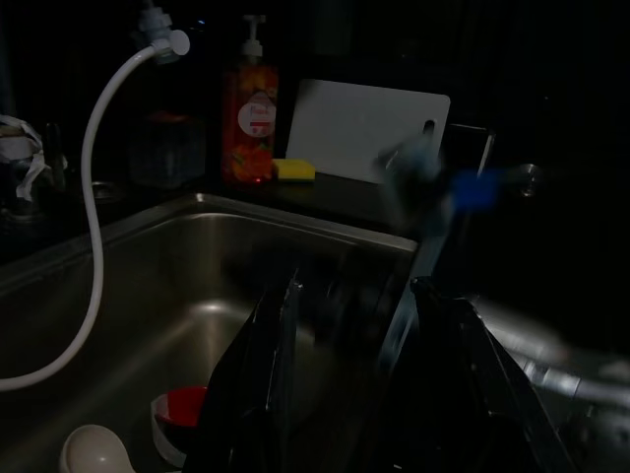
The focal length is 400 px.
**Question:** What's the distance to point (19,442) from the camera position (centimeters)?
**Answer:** Approximately 39.9cm.

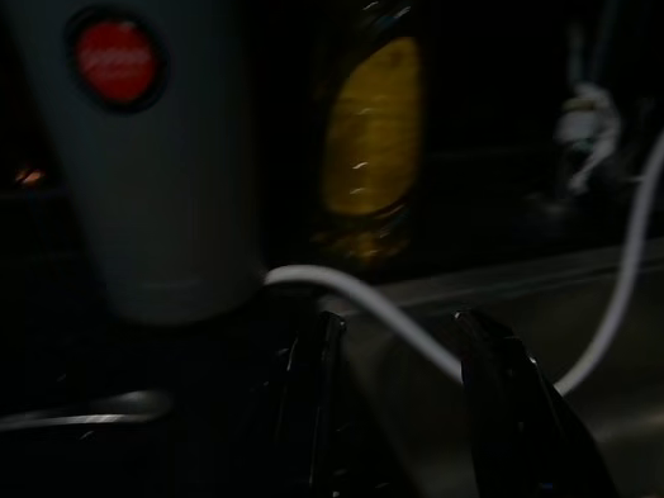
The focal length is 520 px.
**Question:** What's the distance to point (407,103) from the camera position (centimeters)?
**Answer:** Approximately 36.5cm.

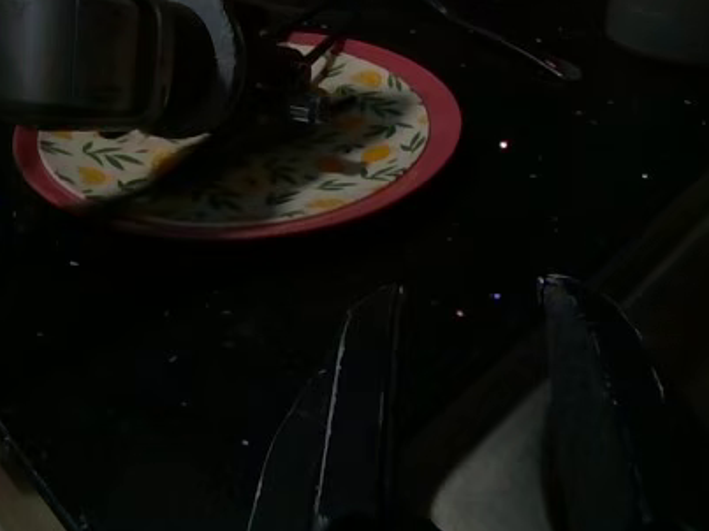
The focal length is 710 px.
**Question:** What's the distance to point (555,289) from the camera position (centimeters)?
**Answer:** Approximately 10.3cm.

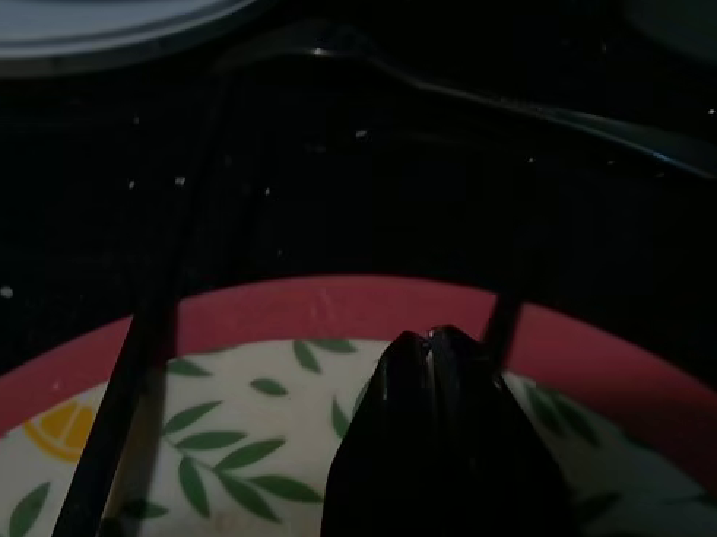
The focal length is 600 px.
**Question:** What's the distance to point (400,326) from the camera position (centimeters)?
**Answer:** Approximately 13.1cm.

